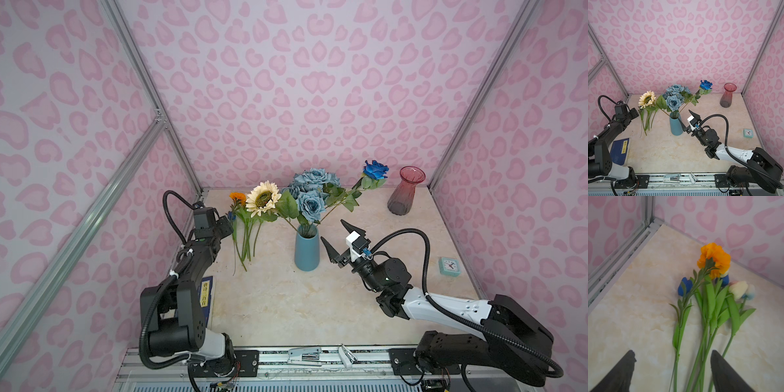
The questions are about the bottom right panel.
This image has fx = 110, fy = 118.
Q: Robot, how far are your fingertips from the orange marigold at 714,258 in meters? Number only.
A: 0.203
